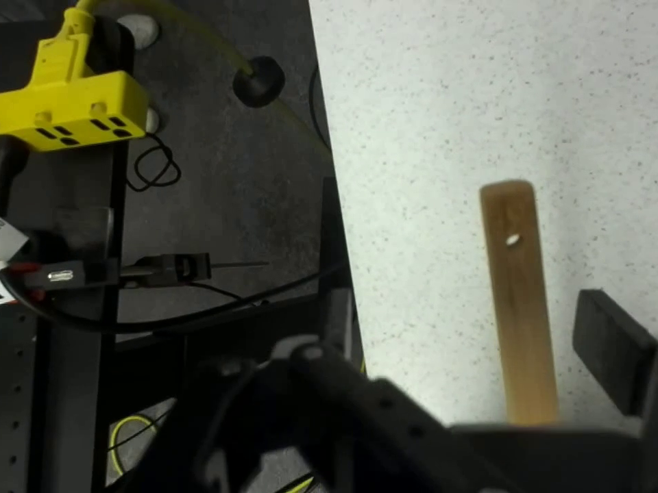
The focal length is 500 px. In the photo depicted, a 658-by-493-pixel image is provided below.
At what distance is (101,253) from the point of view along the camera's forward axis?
1.197 ft

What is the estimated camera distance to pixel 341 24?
0.309 m

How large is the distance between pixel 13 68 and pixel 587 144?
395 mm

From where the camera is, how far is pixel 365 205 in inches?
11.84

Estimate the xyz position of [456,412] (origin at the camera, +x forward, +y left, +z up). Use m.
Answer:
(0.279, -0.072, -0.094)

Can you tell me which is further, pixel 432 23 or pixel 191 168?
pixel 191 168

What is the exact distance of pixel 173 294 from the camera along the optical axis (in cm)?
128.4

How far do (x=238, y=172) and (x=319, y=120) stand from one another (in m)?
0.243

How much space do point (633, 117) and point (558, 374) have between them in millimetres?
142

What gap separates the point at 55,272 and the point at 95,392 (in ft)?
0.307

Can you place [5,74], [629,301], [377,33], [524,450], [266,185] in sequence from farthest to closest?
[266,185], [5,74], [377,33], [629,301], [524,450]

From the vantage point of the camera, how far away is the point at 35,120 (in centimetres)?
32.4

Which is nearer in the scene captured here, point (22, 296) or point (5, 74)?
point (22, 296)

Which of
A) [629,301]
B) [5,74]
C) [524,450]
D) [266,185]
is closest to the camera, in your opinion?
[524,450]

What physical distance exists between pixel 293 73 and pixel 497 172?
1.068 meters

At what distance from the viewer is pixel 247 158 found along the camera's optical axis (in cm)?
126.4

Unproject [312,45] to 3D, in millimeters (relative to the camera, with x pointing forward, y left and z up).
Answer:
(1241, 40, 494)

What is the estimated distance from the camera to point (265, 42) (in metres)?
1.283

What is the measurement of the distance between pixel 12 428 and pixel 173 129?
107.8 cm

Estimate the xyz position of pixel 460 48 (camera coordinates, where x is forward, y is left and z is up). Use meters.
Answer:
(0.285, -0.076, 0.114)

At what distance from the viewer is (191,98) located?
132.2 cm

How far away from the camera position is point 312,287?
1173 mm

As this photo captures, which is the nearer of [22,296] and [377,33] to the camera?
[377,33]
